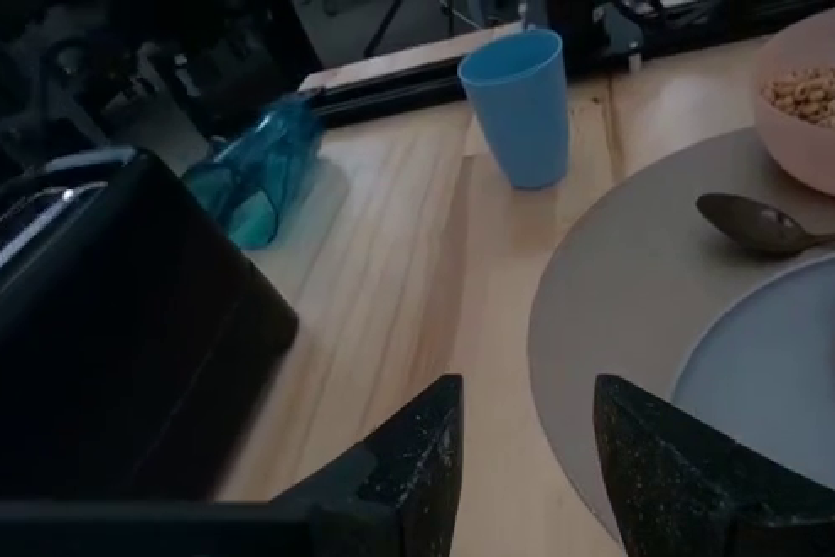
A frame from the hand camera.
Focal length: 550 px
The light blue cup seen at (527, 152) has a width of 65 millimetres.
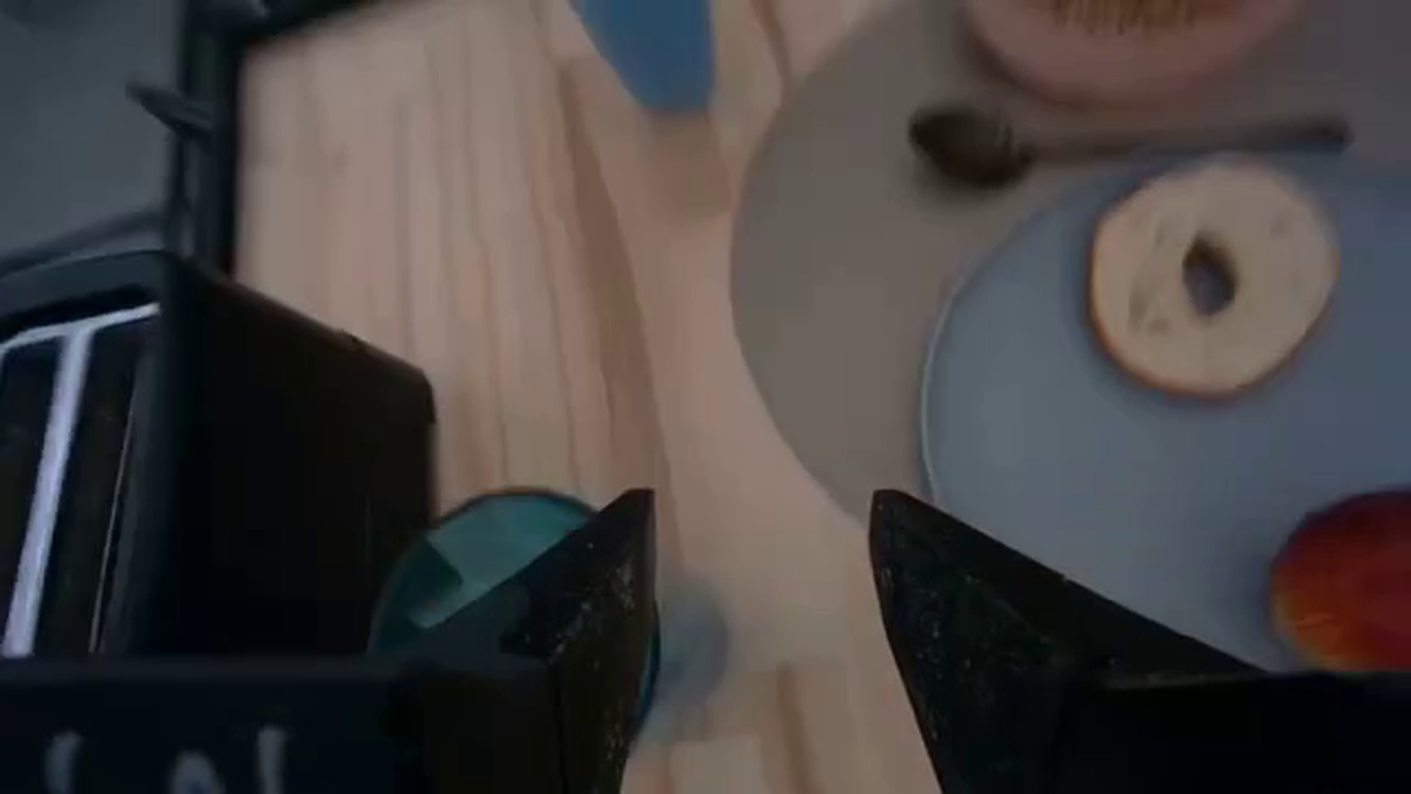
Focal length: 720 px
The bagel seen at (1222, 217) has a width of 112 millimetres.
